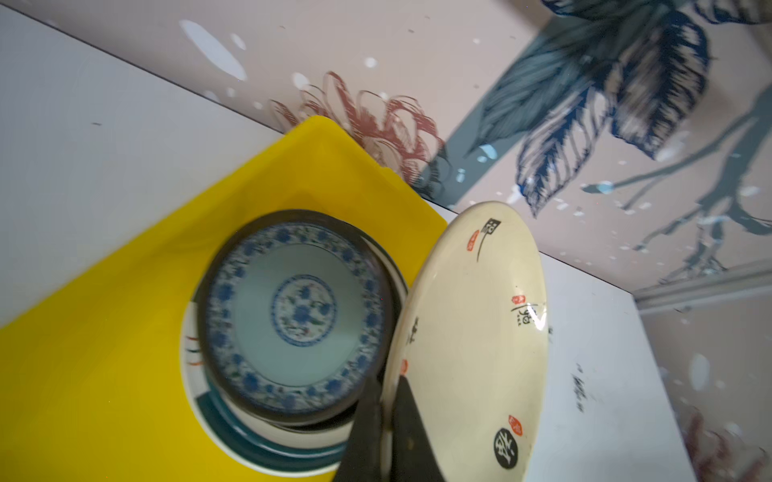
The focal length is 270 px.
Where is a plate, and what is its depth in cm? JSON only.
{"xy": [296, 322], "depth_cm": 21.3}
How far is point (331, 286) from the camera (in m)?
0.238
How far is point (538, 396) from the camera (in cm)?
17.9
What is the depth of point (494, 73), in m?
0.291
